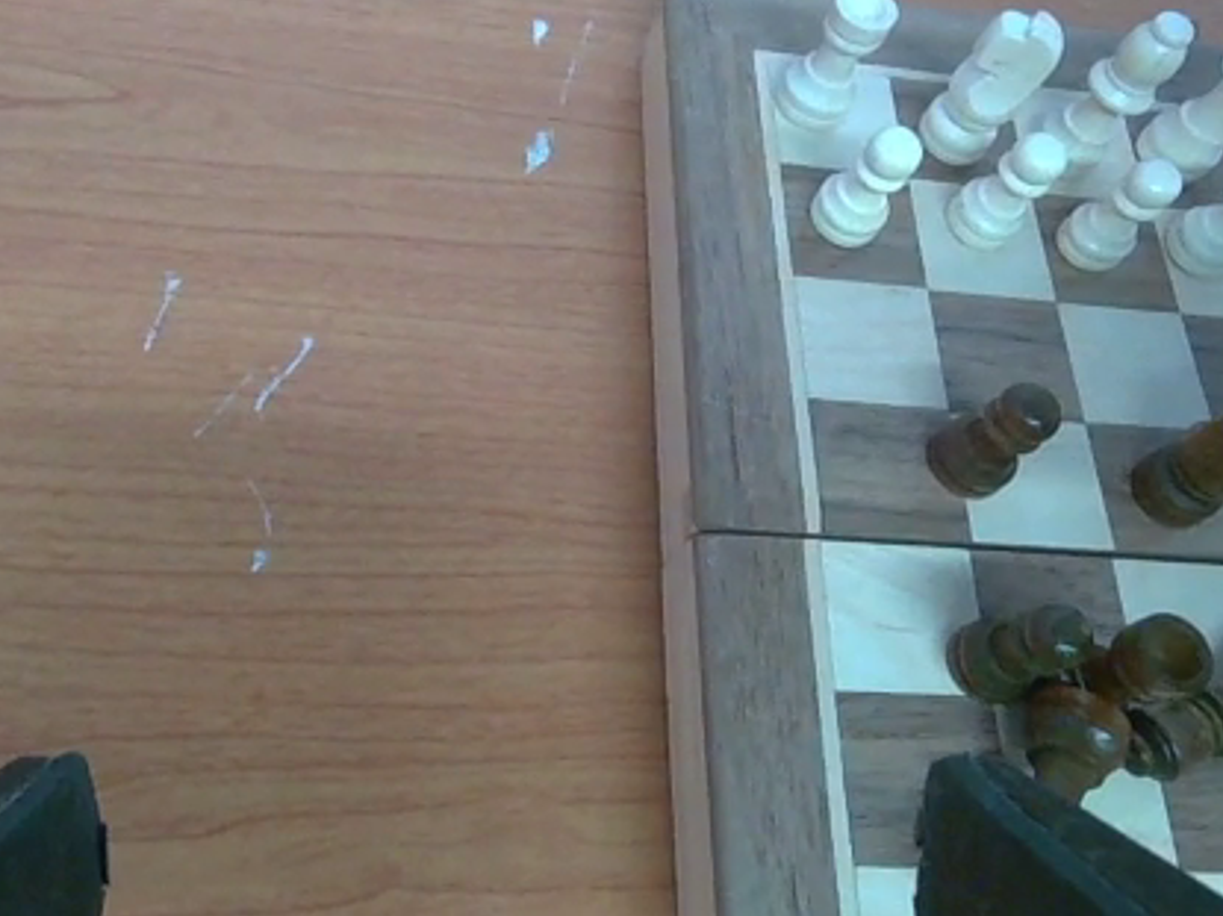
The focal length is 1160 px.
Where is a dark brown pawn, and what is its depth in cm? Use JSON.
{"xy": [973, 452], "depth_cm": 22.0}
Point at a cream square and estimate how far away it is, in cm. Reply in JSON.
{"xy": [1133, 357], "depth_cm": 25.0}
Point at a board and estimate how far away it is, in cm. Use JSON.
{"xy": [823, 569], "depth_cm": 21.7}
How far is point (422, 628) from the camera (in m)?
0.227
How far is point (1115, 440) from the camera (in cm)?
24.0
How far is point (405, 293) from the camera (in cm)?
25.8
